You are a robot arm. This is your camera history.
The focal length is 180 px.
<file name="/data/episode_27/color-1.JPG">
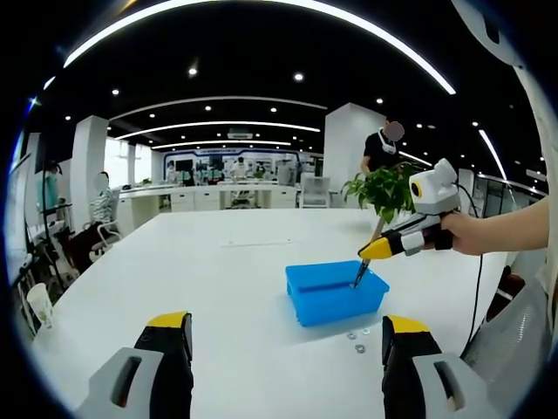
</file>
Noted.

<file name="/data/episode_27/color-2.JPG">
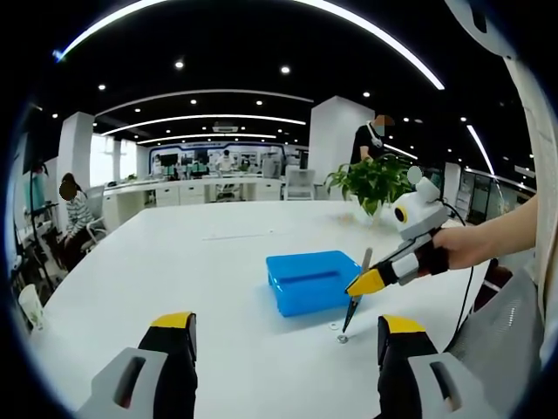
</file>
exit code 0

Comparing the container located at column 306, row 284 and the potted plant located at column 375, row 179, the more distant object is the potted plant.
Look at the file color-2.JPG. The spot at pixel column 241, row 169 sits 198.9 in from the camera.
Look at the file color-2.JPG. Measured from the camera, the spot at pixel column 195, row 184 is 92.4 in away.
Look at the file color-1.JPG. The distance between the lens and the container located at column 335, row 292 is 13.9 in.
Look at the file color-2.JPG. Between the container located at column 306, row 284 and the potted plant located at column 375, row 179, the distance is 21.2 in.
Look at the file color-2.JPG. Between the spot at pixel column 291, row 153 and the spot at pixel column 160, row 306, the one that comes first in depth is the spot at pixel column 160, row 306.
